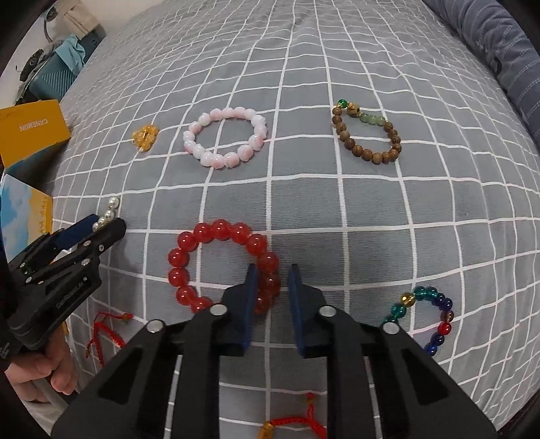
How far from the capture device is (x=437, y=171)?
0.429 ft

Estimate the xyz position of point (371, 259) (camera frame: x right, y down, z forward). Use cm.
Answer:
(6.1, 2.5, 12.2)

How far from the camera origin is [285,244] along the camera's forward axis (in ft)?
0.431

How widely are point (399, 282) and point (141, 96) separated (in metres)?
0.382

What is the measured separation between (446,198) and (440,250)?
0.144 feet

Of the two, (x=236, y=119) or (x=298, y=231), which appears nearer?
(x=298, y=231)

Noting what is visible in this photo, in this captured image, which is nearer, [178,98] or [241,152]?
[241,152]

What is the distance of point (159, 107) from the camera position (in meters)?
0.204

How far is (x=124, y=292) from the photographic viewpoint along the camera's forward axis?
13.5cm

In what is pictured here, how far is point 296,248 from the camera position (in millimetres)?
130

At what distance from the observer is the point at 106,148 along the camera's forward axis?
0.198 m

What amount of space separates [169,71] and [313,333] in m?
0.375

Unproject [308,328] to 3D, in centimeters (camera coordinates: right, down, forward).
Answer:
(1.3, 4.1, 7.1)

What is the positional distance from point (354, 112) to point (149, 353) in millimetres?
202

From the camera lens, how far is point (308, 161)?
0.145 meters

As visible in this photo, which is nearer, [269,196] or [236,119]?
[269,196]

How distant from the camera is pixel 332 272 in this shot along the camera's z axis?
12.3 centimetres
